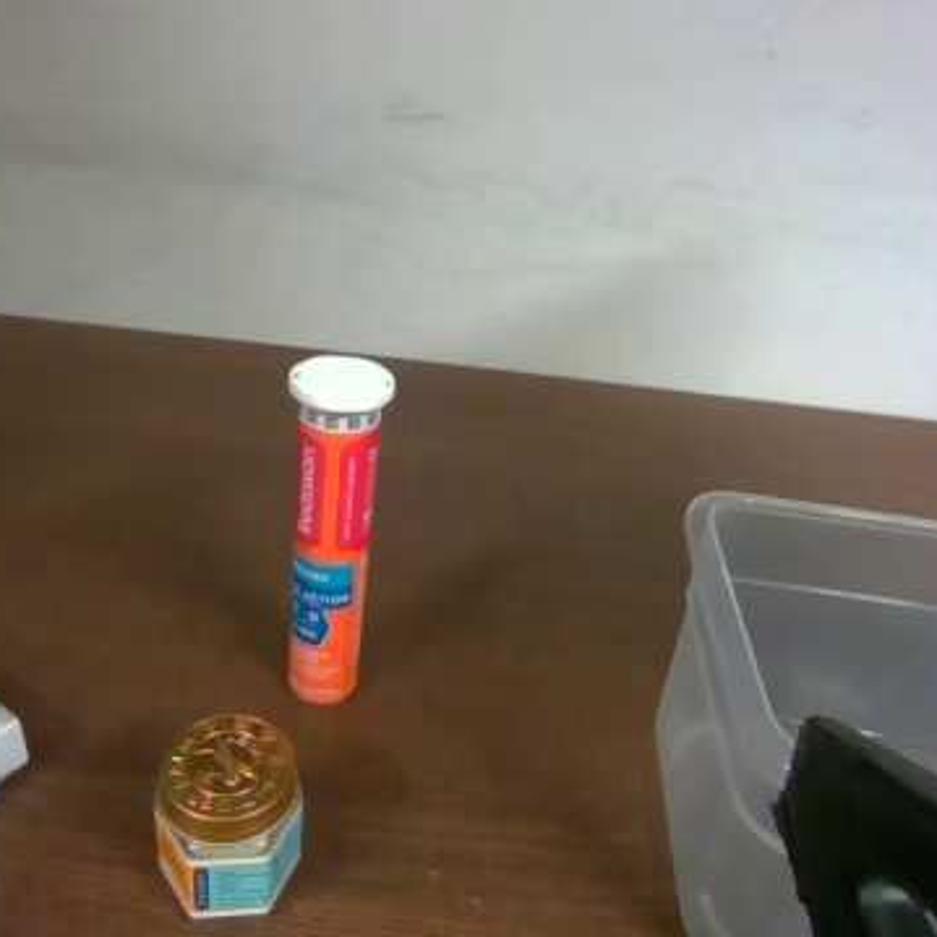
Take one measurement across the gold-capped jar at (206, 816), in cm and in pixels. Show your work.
True size ≈ 4.1 cm
Edge pixels: (155, 816), (301, 816)
Size in pixels = 301 - 155 = 146 px
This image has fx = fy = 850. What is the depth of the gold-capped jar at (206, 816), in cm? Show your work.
Depth = focal length * true size / size in pixels = 850 * 4.1 / 146 = 23.9 cm
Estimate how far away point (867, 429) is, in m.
0.597
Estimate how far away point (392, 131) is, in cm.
56.0
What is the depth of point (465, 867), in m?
0.278
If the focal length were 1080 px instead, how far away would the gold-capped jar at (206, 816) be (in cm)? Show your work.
Depth = focal length * true size / size in pixels = 1080 * 4.1 / 146 = 30.3 cm
